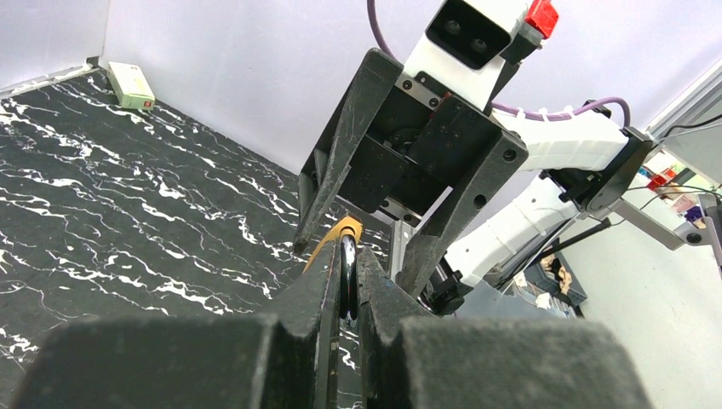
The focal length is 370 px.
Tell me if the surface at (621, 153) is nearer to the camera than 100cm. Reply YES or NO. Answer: YES
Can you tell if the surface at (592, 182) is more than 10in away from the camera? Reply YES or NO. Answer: YES
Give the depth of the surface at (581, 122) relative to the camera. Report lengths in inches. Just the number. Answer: 16.5
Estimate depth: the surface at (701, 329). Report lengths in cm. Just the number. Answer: 199.3
